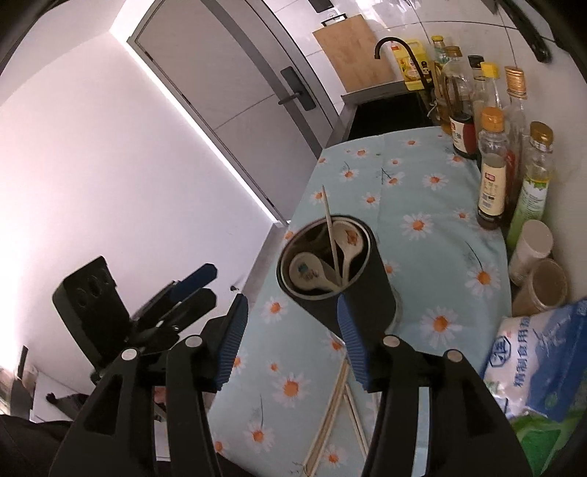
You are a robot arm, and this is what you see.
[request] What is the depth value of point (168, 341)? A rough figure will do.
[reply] roughly 14 cm
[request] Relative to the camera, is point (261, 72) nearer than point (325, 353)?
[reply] no
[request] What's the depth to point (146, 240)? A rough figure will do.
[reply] roughly 118 cm
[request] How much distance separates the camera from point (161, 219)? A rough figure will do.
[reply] roughly 126 cm
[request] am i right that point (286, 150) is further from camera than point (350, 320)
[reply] yes
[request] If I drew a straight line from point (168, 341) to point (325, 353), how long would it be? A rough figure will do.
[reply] roughly 24 cm
